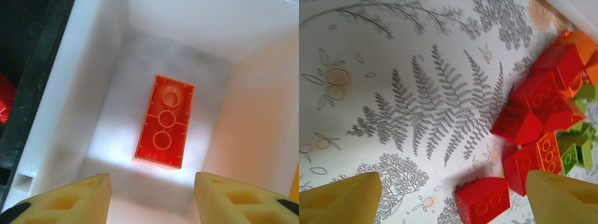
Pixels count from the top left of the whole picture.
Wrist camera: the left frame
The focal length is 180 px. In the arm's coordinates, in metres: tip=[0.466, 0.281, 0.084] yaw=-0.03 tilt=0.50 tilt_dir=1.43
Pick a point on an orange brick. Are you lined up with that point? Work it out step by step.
Orange brick: at (163, 122)
Going straight down, the gripper lands at: (150, 168)
Offset right in the picture ≈ 0.010 m
Offset up in the picture ≈ 0.030 m
Picture right, in the arm's axes = (cos(yaw), sin(yaw)) = (cos(-0.03), sin(-0.03)) = (1.000, -0.030)
Picture up, in the arm's axes = (-sin(yaw), cos(yaw)) = (0.030, 1.000)
Move = offset right × picture right + offset up × picture up = 0.010 × (1.000, -0.030) + 0.030 × (0.030, 1.000) = (0.011, 0.030) m
New position = tip + move = (0.466, 0.281) + (0.011, 0.030) = (0.477, 0.311) m
Length of the move = √(0.011² + 0.030²) = 0.032 m
Lined up (within 0.02 m)? 0.032 ≥ 0.02, so no
